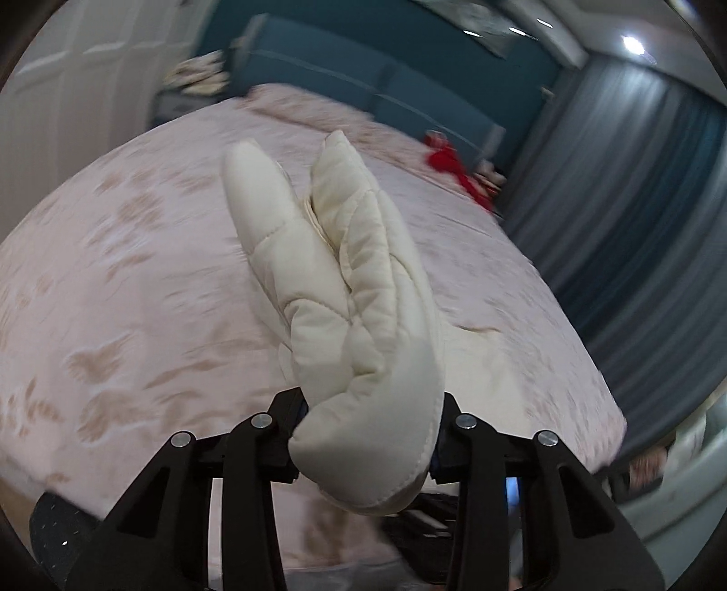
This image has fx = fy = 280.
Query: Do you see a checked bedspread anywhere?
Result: Nope
